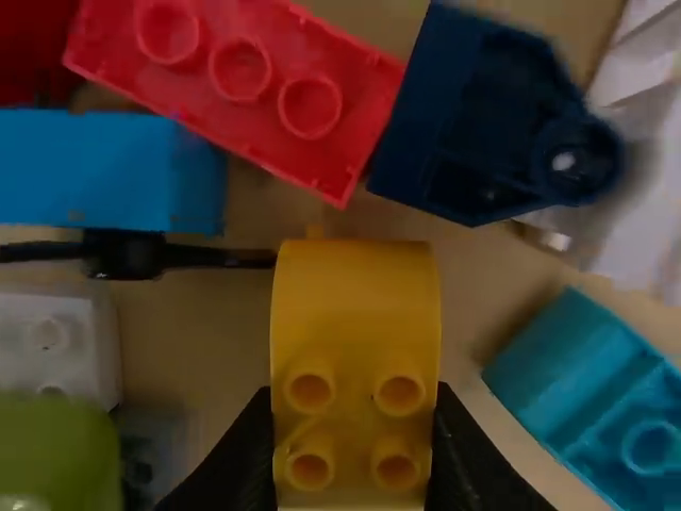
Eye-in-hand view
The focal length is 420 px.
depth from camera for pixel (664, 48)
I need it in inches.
3.2 in

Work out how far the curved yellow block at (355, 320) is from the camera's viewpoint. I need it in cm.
7.5 cm

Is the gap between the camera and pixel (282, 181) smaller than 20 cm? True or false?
True

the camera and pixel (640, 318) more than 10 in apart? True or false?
False

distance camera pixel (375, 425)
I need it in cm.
7.7 cm

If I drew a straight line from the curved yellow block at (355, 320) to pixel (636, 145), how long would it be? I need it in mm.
54 mm

